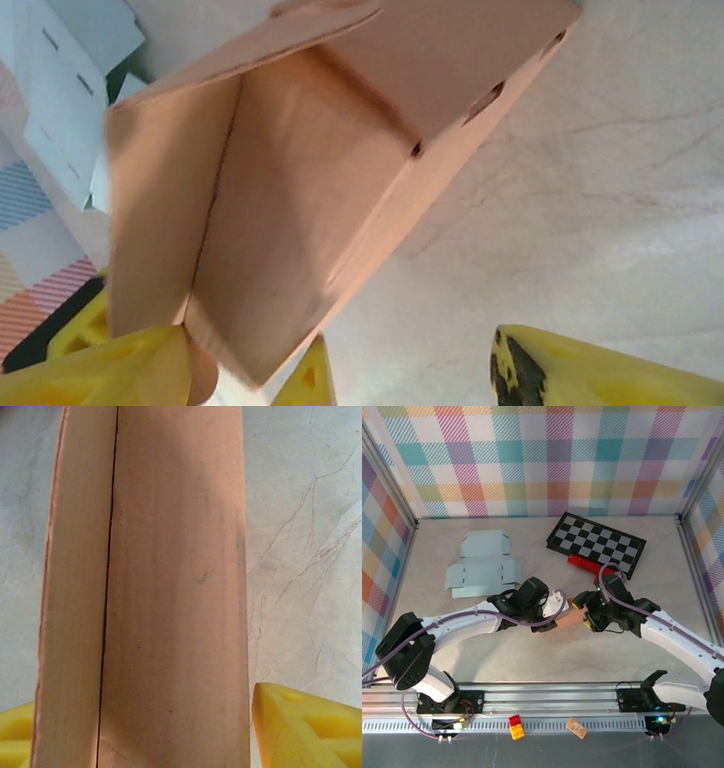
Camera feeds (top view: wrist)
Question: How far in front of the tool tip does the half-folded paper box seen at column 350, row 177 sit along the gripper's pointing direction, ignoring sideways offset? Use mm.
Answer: 19

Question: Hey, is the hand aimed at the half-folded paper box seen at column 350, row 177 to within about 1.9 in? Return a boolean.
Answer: True

